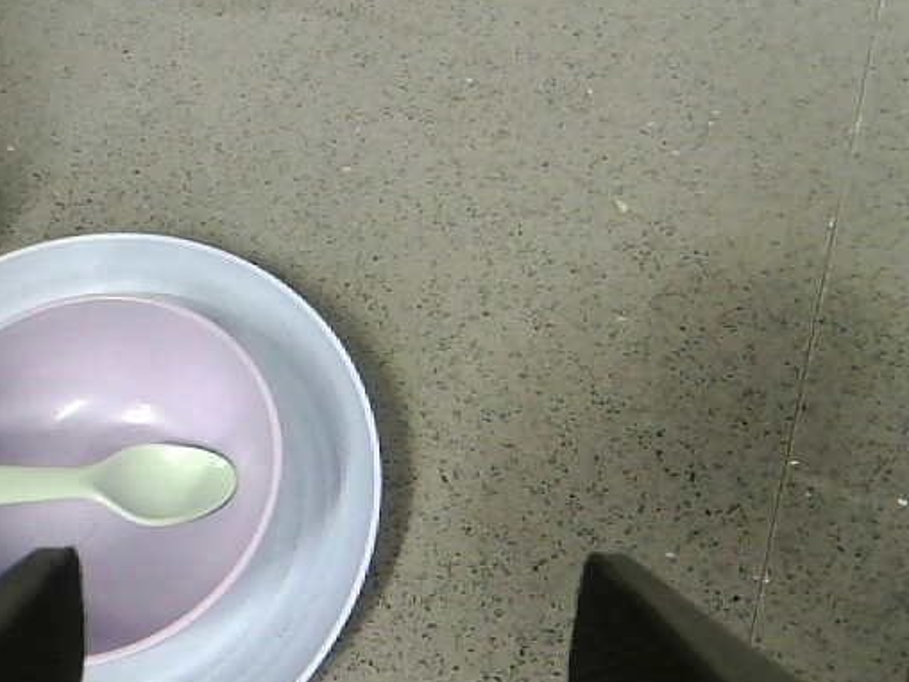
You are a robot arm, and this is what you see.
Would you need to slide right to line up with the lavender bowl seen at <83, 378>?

No.

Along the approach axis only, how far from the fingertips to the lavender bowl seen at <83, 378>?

~23.5 cm.

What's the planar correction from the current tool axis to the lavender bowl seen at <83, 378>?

10.0 cm left; 5.1 cm down.

